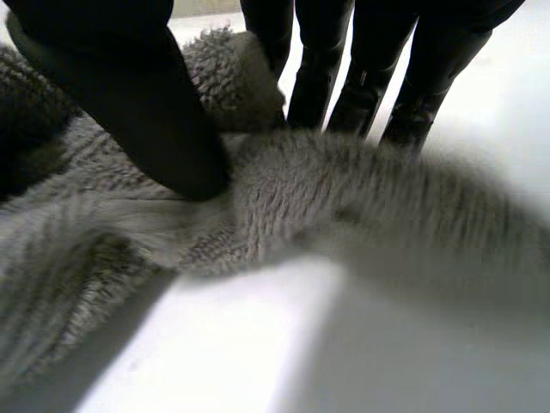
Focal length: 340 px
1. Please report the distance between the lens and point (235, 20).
Approx. 64.5 cm
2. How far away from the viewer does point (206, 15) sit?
Approx. 71.8 cm
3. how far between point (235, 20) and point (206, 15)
Approx. 11.3 cm
